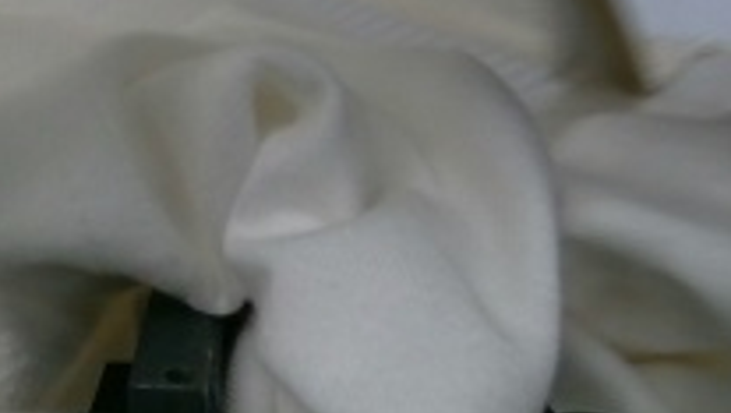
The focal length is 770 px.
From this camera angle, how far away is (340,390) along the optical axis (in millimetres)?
70

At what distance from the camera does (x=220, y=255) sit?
84mm

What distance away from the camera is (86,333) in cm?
10.2

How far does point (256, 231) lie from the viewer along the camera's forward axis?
0.270 feet

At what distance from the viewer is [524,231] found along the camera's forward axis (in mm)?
83

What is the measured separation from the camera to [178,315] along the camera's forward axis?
85 millimetres

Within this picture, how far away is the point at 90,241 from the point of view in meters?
0.09

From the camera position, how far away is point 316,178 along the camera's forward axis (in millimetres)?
84

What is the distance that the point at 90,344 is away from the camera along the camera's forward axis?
103mm

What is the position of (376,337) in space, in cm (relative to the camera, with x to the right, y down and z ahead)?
(0.1, 1.2, 7.3)
